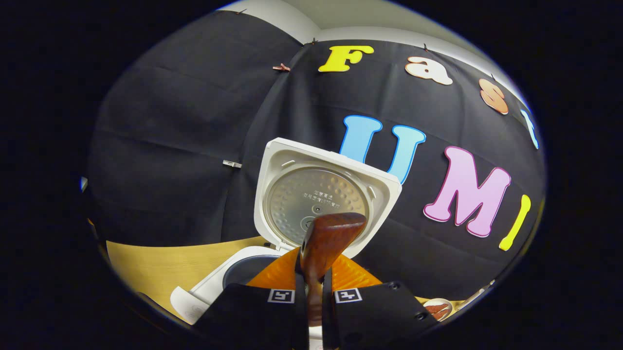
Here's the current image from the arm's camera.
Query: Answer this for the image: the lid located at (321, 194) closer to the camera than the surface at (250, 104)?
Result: yes
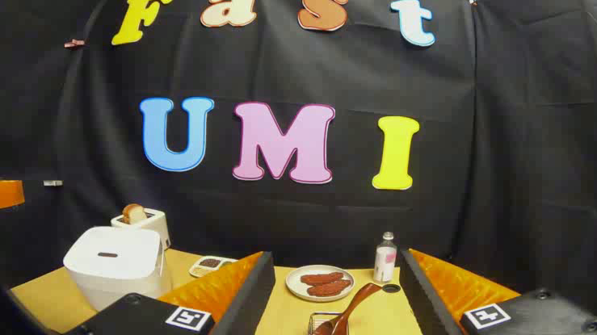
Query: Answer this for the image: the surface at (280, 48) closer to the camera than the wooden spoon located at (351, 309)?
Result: no
